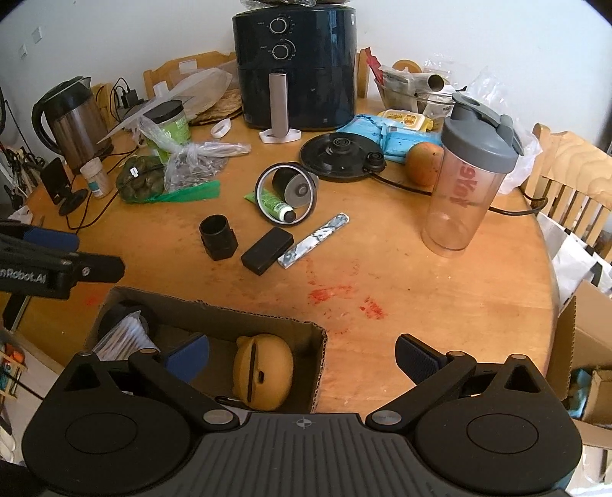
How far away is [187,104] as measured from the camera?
1.775ft

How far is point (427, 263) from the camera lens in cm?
35.0

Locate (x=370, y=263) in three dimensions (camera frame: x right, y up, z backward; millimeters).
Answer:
(84, 5, -354)

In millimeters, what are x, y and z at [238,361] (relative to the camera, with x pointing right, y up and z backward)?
(-57, -82, -239)

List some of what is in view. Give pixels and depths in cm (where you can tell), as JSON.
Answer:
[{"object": "shallow cardboard box", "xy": [214, 309], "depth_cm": 24.4}, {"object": "round table", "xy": [421, 291], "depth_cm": 32.6}, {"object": "yellow rounded toy", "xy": [264, 377], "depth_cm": 22.6}, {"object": "air fryer", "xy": [294, 65], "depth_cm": 44.0}, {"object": "steel kettle", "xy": [72, 122]}, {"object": "clear shaker bottle", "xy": [462, 180]}]

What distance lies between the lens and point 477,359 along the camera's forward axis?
26.8 centimetres

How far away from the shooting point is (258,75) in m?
0.473

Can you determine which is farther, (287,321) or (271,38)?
(271,38)

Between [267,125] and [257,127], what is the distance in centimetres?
3.2

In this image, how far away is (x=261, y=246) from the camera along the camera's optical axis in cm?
35.9

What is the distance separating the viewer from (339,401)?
25.7 centimetres

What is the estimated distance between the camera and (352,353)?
28.6 centimetres

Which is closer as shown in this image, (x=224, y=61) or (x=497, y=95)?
(x=497, y=95)

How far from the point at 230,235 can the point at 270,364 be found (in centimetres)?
18.5

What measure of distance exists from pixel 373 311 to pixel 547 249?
0.351m

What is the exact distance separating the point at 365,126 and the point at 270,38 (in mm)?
263

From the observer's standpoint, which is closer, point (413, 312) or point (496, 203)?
point (413, 312)

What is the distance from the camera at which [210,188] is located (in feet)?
1.521
